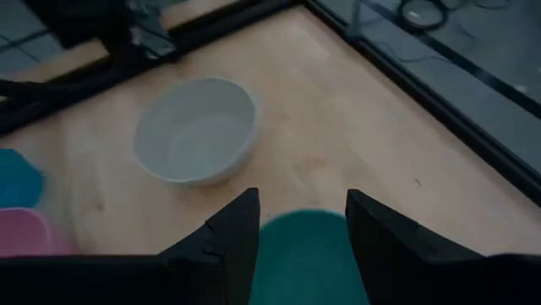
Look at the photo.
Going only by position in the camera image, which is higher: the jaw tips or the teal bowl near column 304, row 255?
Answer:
the jaw tips
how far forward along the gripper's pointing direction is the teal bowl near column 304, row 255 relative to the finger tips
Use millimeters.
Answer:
152 mm
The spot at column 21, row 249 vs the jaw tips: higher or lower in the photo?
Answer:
lower
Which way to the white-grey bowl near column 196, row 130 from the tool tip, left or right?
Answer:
left
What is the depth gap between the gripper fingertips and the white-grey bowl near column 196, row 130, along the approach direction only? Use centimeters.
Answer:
33.5 cm
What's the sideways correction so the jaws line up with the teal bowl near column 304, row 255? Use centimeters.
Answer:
2.5 cm right
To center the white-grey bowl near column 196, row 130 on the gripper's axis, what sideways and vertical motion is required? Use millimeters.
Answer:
134 mm left / 67 mm down
